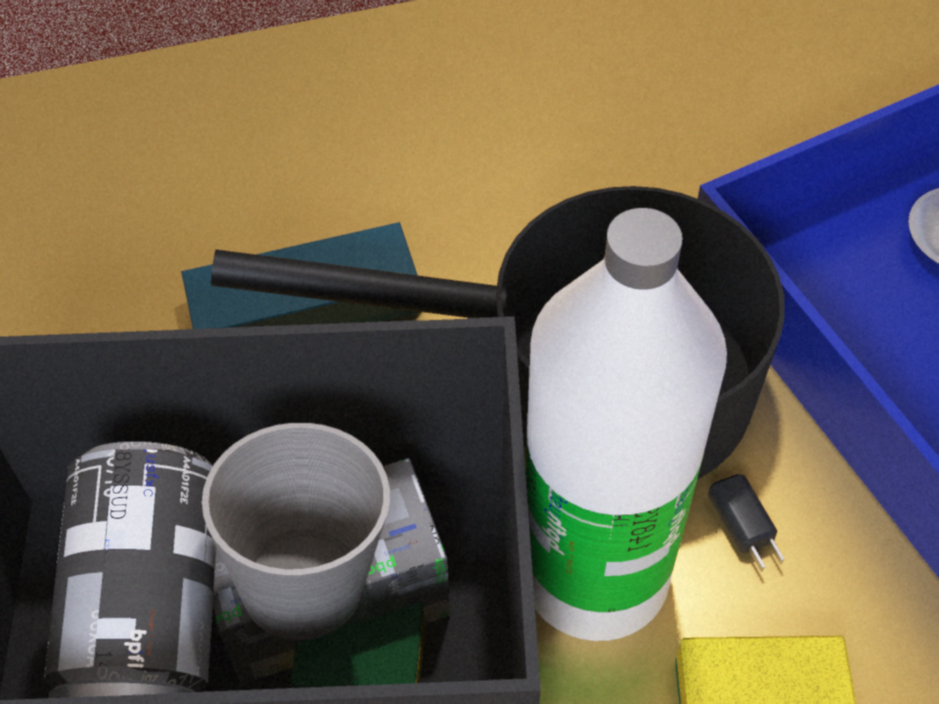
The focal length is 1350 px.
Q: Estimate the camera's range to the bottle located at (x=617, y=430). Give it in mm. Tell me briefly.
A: Its depth is about 583 millimetres.
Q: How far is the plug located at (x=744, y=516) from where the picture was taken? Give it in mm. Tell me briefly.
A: Estimated at 798 millimetres.
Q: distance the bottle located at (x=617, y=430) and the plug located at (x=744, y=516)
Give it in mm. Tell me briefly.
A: Straight line: 245 millimetres.
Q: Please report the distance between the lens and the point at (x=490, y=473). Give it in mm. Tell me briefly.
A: Somewhere near 818 millimetres.
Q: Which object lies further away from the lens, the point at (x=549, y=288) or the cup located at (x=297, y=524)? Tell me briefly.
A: The point at (x=549, y=288) is farther.
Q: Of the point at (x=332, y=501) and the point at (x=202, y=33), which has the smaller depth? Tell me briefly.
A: The point at (x=332, y=501) is closer to the camera.
